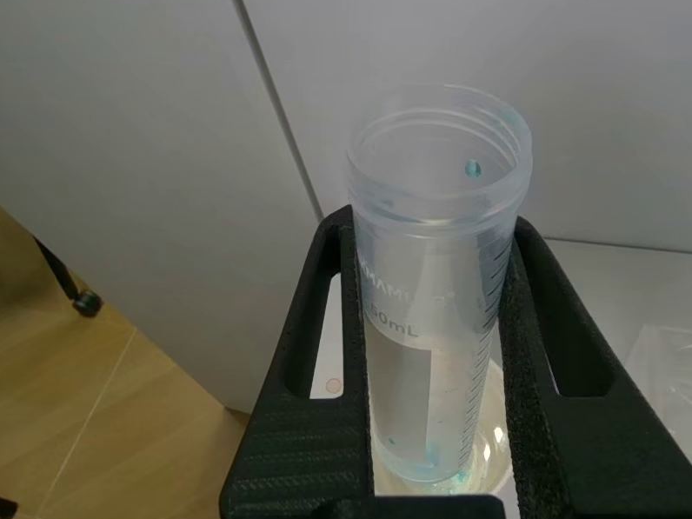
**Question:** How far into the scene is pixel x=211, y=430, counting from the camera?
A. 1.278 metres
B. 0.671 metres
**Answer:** A

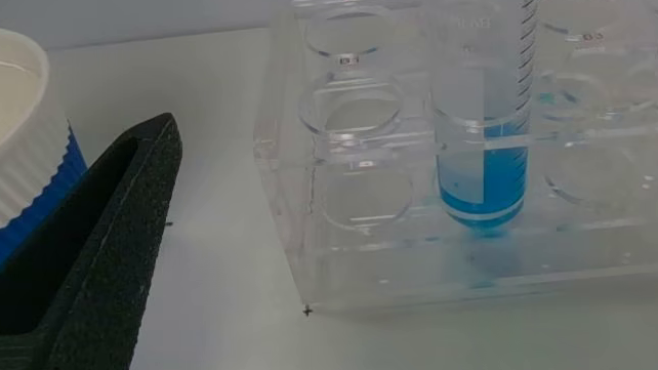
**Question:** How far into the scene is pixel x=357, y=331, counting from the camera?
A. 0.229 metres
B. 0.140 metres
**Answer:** A

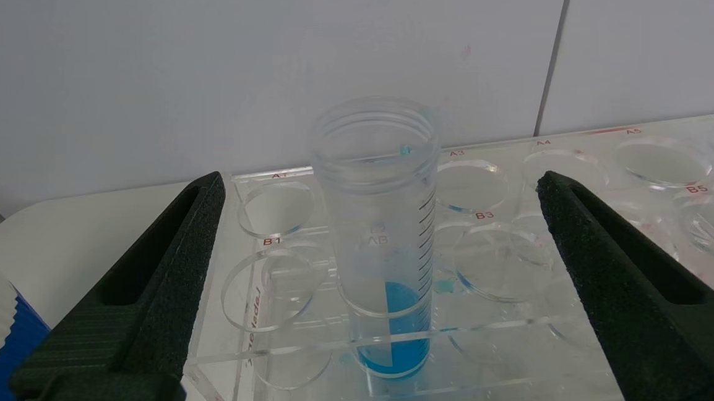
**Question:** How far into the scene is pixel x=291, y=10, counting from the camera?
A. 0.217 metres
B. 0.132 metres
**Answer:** A

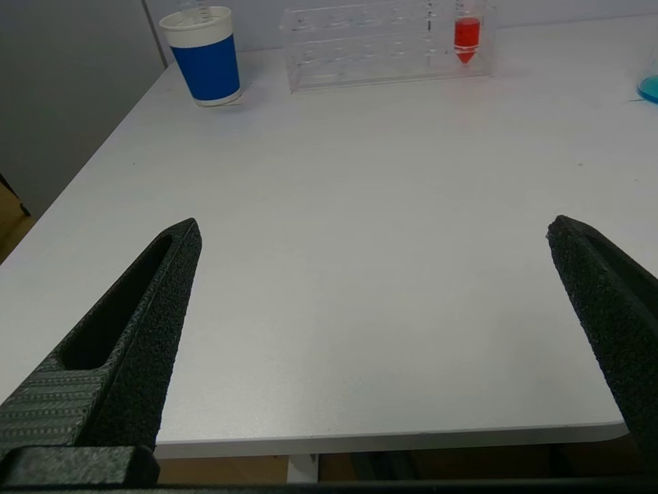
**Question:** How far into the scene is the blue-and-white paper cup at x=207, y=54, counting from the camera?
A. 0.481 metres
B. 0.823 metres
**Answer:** A

